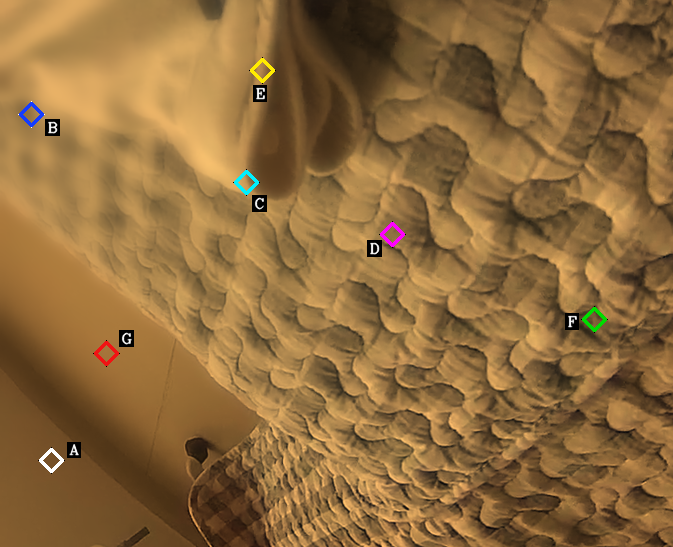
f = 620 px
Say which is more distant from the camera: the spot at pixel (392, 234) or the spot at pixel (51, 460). The spot at pixel (51, 460) sits farther back.
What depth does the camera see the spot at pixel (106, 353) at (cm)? 153.4 cm or so.
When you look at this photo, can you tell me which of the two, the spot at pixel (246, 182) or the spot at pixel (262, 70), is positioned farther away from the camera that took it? The spot at pixel (246, 182) is deeper.
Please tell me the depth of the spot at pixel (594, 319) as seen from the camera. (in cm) About 18.1 cm.
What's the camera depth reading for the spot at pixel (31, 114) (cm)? Its depth is about 28.0 cm.
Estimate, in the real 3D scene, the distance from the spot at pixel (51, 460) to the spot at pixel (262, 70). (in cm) Estimated: 217.1 cm.
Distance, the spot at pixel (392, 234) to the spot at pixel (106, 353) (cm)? Close to 148.9 cm.
